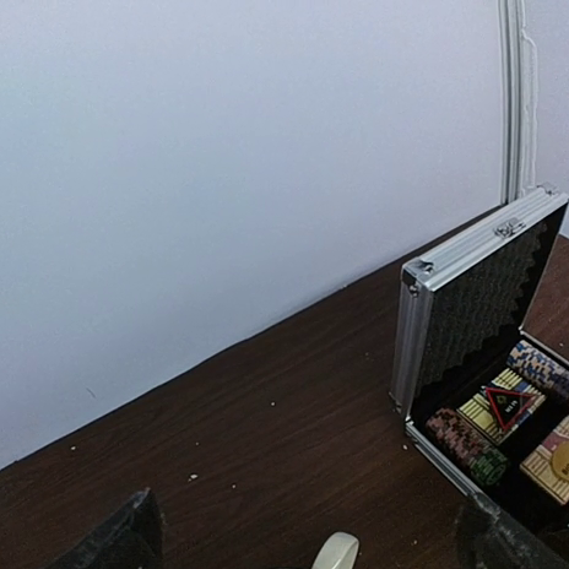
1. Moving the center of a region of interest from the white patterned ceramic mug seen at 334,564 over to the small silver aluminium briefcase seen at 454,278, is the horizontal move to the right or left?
right
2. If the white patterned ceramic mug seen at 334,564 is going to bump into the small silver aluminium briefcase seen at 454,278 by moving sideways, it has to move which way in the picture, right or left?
right
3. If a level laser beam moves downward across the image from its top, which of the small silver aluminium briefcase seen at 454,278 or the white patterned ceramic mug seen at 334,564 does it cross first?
the small silver aluminium briefcase
